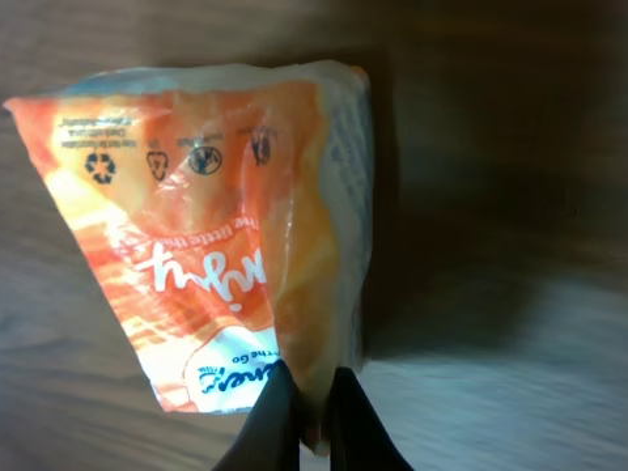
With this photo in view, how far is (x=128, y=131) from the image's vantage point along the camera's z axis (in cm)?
7.7

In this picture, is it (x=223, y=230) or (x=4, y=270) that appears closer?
(x=223, y=230)

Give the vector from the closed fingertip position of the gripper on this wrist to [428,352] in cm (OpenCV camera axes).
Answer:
(2.4, -0.8, 0.1)

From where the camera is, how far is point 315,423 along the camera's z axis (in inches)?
3.06

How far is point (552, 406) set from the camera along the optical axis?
0.290 feet

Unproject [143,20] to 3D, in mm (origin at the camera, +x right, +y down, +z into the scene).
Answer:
(-37, -46, 91)

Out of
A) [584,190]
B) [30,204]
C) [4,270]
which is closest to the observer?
[584,190]

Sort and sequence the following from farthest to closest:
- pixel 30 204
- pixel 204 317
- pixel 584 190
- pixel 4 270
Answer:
pixel 4 270
pixel 30 204
pixel 204 317
pixel 584 190

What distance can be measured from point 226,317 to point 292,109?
0.044m

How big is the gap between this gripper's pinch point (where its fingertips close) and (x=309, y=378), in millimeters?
21

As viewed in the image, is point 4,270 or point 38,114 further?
point 4,270

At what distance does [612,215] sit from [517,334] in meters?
0.030

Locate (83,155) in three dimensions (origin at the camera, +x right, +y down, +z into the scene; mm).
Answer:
(-43, -15, 80)

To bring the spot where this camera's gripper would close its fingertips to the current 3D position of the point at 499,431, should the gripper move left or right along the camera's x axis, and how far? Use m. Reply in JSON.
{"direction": "right", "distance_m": 0.041}

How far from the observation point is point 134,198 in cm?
8.1

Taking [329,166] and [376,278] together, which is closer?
[329,166]

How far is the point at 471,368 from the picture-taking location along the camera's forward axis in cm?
9.3

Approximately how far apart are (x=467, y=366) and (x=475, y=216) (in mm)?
36

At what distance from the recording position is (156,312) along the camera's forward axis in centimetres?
9.2

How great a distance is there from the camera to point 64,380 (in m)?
0.179

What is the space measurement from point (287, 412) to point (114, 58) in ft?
0.284

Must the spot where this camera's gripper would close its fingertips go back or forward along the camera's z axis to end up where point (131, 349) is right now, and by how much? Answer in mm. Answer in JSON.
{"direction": "forward", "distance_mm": 53}

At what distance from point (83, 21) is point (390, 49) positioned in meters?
0.073

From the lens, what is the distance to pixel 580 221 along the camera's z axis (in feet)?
0.236

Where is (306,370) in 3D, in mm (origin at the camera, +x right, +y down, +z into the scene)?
(-1, 24, 76)

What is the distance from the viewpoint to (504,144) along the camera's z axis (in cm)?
7.2
